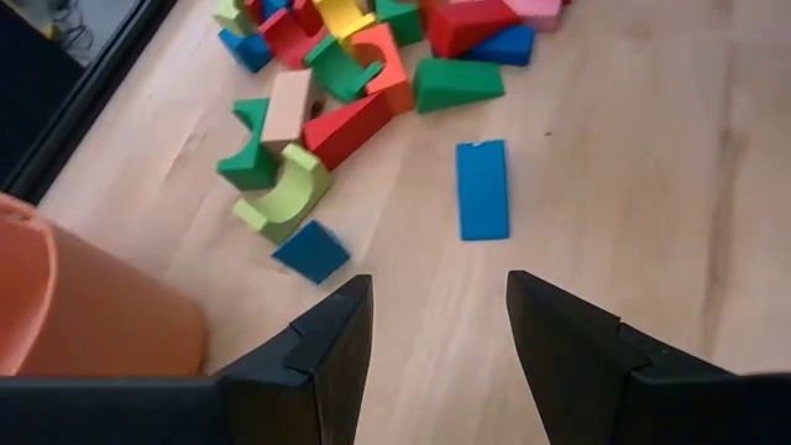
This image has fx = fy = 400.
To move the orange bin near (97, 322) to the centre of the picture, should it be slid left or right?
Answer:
right
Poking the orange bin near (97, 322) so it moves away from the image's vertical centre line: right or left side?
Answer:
right
